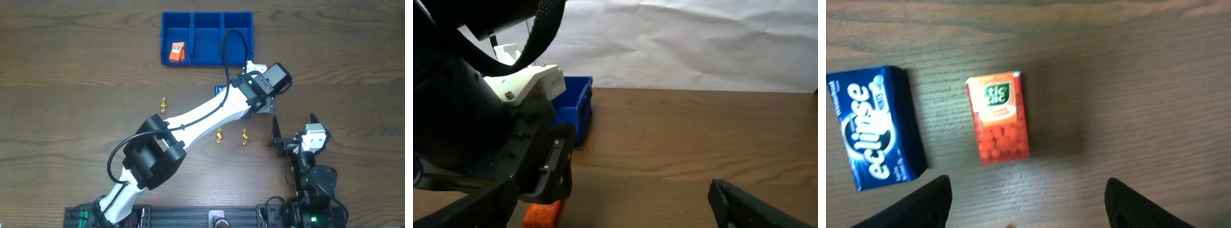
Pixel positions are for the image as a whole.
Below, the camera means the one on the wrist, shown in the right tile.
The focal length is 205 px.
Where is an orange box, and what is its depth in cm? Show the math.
Location: (998, 117)
Edge pixels: (993, 74), (1005, 161)
Apparent size = √((1005 − 993)² + (161 − 74)²) = 88 px
Actual size ≈ 6.1 cm
Depth = focal length × actual size / apparent size = 205 × 6.1 / 88 = 14.2 cm
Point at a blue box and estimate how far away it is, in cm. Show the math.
Location: (877, 126)
Edge pixels: (864, 68), (891, 184)
Apparent size = √((891 − 864)² + (184 − 68)²) = 119 px
Actual size ≈ 7.7 cm
Depth = focal length × actual size / apparent size = 205 × 7.7 / 119 = 13.3 cm
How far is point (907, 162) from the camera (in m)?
0.137
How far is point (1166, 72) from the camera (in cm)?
18.1
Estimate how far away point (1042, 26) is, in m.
0.162
